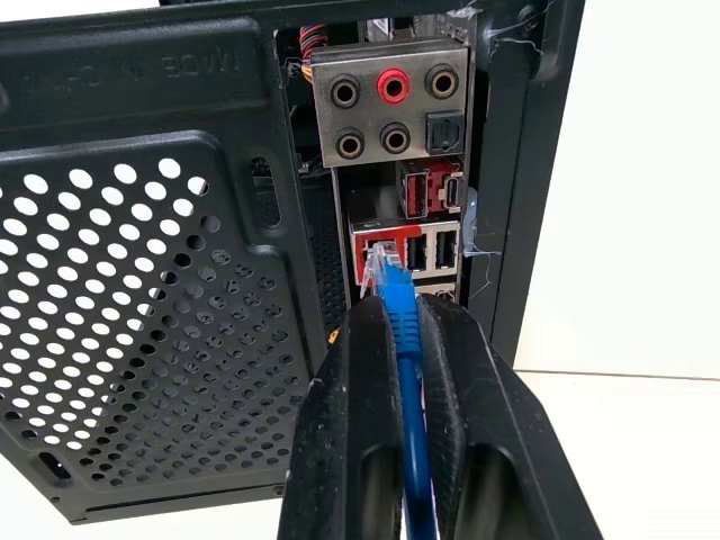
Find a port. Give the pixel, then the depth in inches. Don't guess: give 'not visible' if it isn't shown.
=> (x=371, y=245), 5.0 inches
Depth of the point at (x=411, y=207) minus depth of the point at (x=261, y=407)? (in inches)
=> -1.5 inches
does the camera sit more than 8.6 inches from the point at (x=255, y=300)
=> nope
